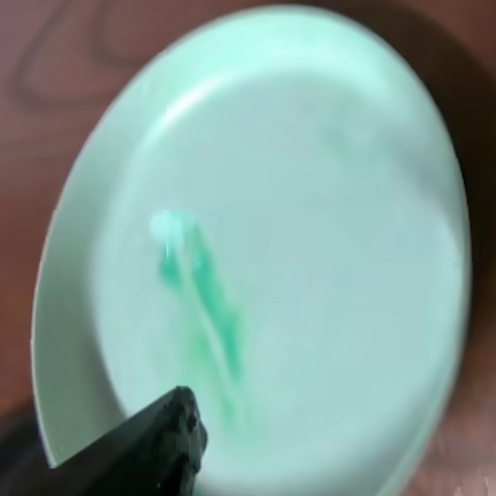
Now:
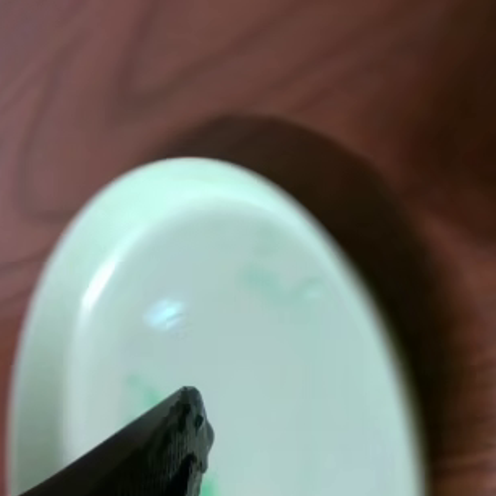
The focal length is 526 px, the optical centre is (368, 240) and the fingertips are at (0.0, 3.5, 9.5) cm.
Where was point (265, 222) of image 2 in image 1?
[348, 89]
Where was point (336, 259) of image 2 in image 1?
[425, 120]
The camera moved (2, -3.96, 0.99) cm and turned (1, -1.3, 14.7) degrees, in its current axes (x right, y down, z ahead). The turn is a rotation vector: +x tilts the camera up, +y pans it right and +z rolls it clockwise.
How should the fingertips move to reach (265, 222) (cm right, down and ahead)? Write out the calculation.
Same point in image 1: (348, 89)
Lens distortion: small
Without the rotation = (348, 89) rotated by (-1, 1.3, -14.7) degrees = (324, 107)
Shift in y = 107 - 222 = -115 px
Pixels from centre = 107 - 240 = -133 px
Depth = (focal length × move down - pixels from centre × move ahead) / shift = (526 × (-3.96) - (-133) × 0.99) / (-115) = (-2082.96 - (-131.67)) / (-115) = -1951.29 / (-115) = 17.0 cm
Right of the camera = (x - centre x) × depth / focal length = (265 - 368) × 17.0 / 526 = -3.3 cm
Down from the camera = (y - centre y) × depth / focal length = (222 - 240) × 17.0 / 526 = -0.6 cm
Offset = (right, down, depth) - fingertips = (-3.3, -0.6, 17.0) - (0.0, 3.5, 9.5) = (-3.3, -4.1, 7.5) cm
Is that point where the fingertips would close? no
